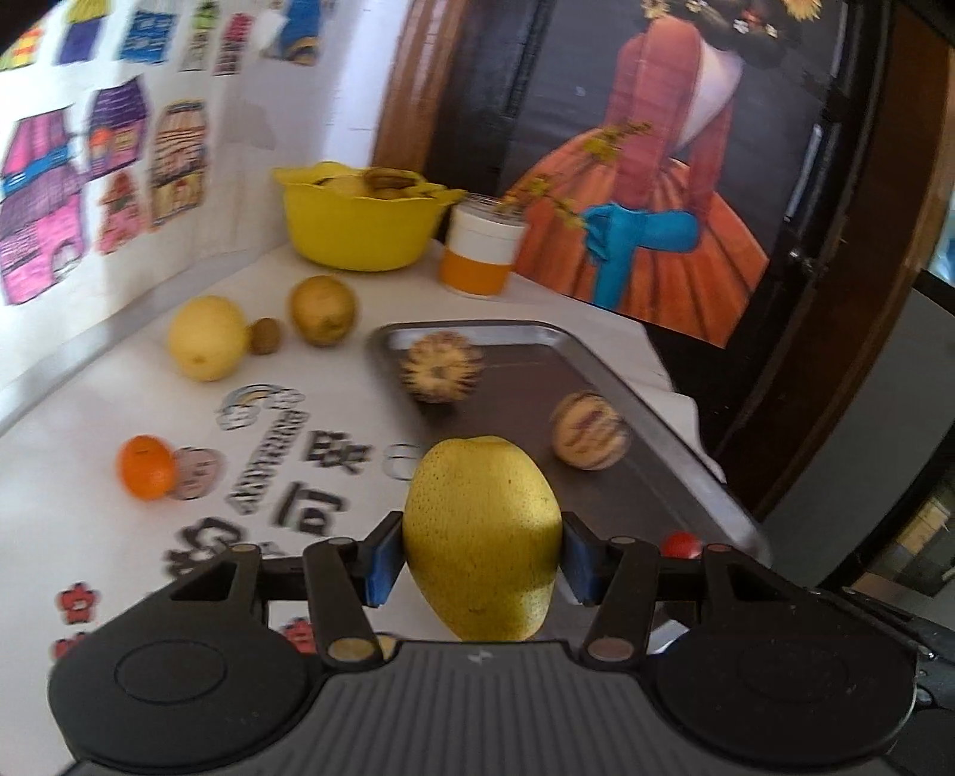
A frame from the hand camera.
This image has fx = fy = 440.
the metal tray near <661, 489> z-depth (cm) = 28.4
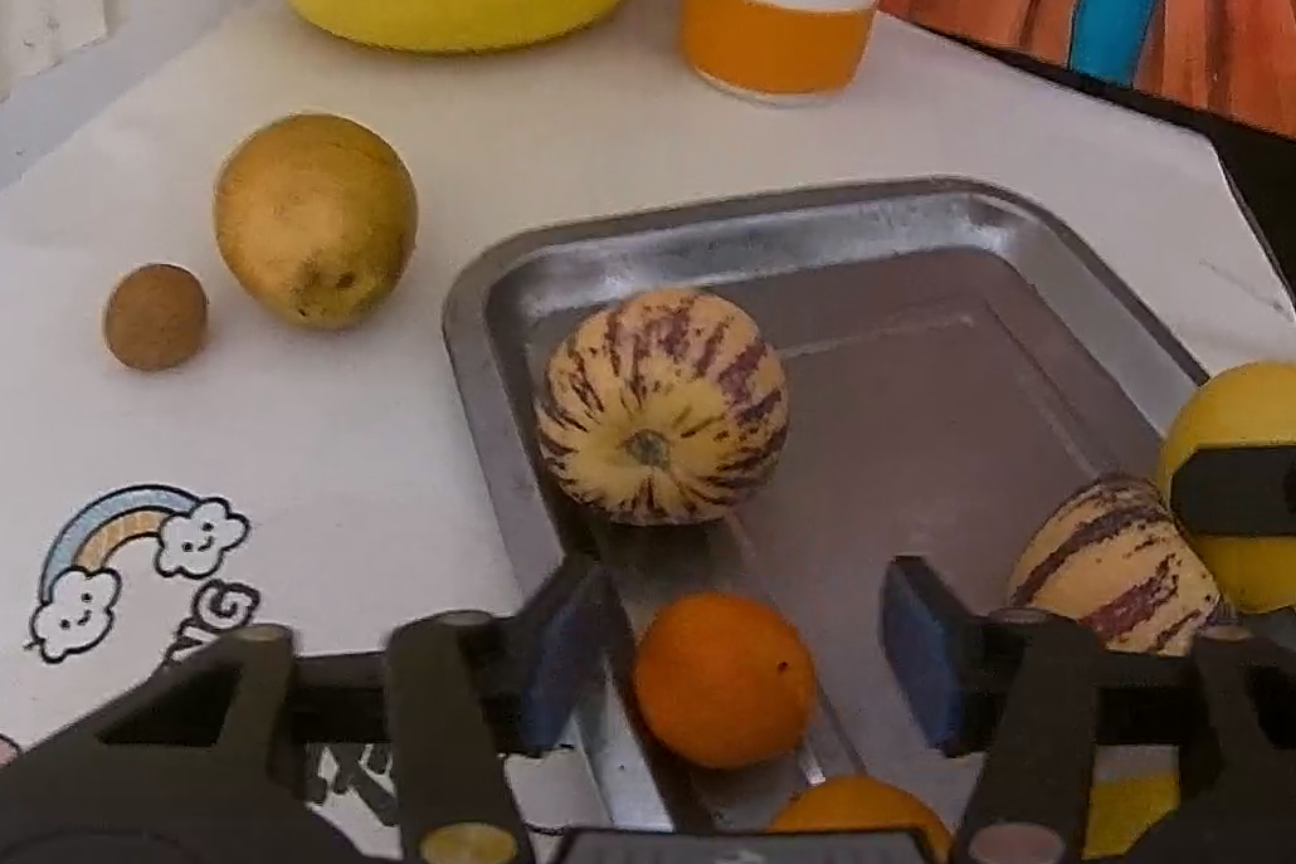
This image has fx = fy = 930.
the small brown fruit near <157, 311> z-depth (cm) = 19.6
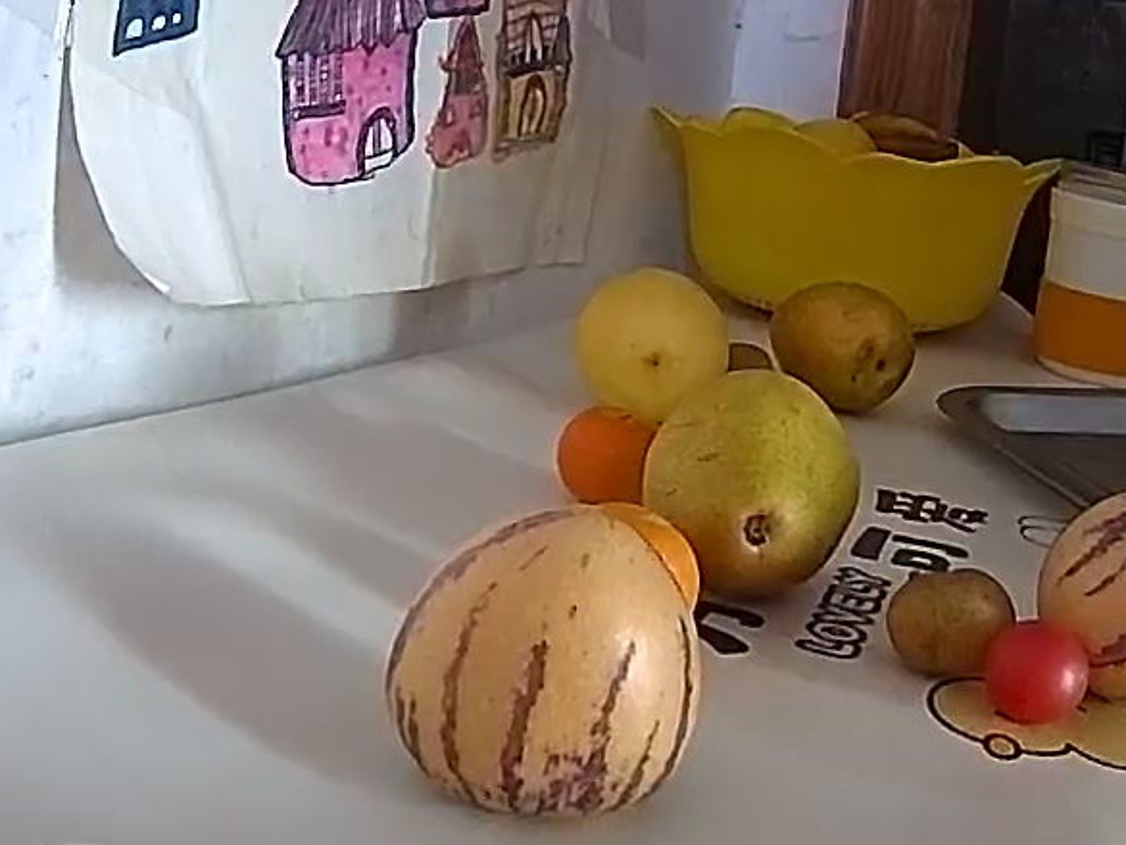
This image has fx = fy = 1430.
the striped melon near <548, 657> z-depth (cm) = 21.9
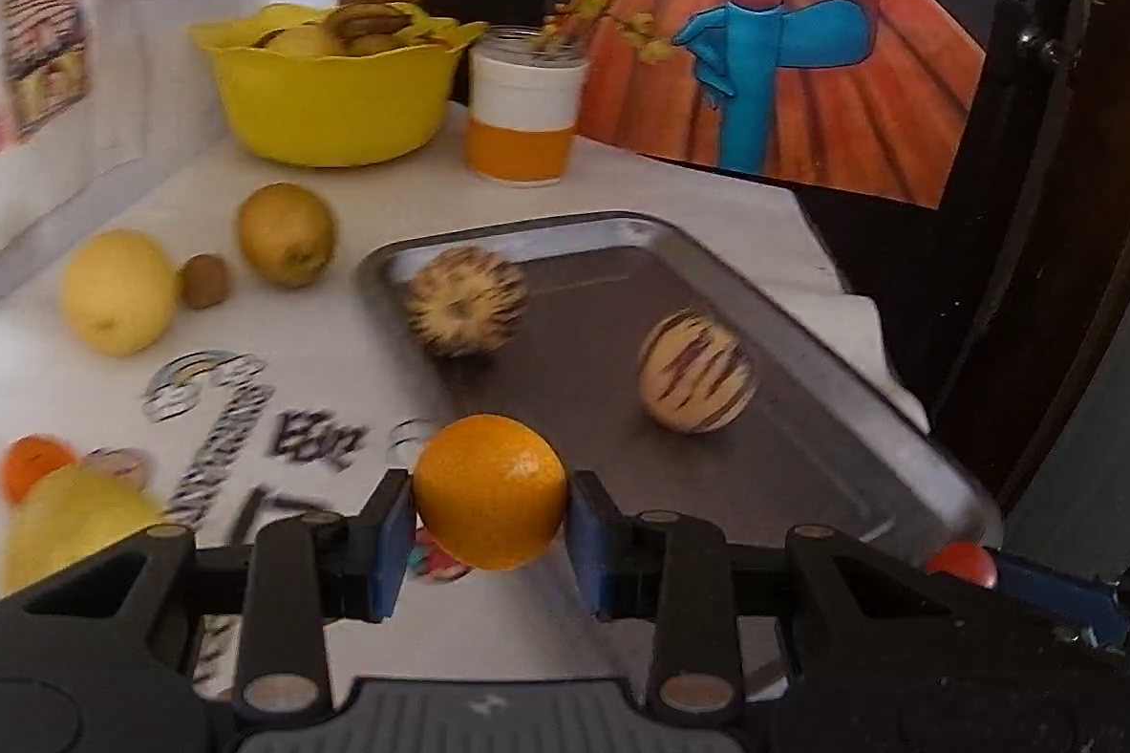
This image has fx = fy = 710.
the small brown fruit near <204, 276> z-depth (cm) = 32.7
